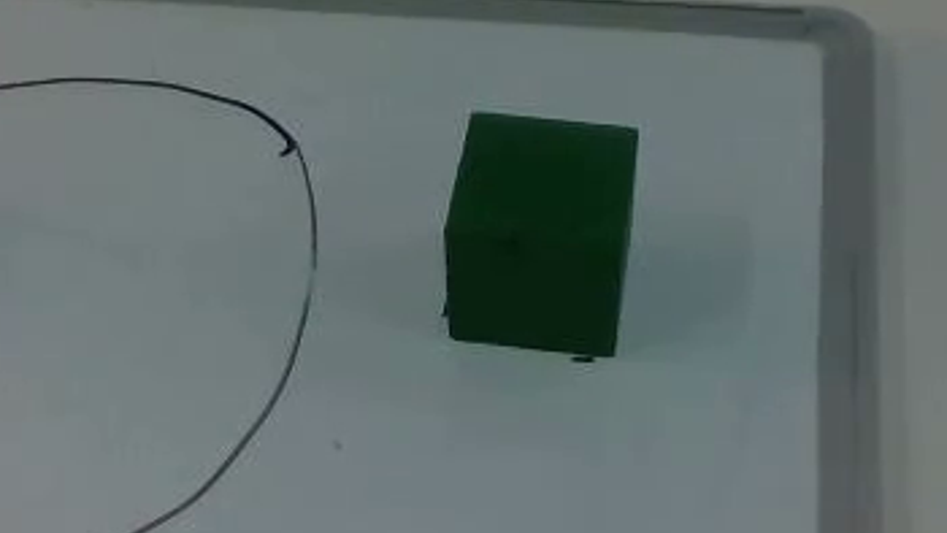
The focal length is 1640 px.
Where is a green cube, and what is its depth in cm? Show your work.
Position in the image: (542, 236)
Edge pixels: (526, 347), (548, 121)
Span in the image = sqrt((548 - 526)^2 + (347 - 121)^2) = 227 px
Real span ≈ 6.5 cm
Depth = focal length * real span / span in the image = 1640 * 6.5 / 227 = 47.0 cm
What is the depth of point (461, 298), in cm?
46.9
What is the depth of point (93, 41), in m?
0.589
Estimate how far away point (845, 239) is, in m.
0.509
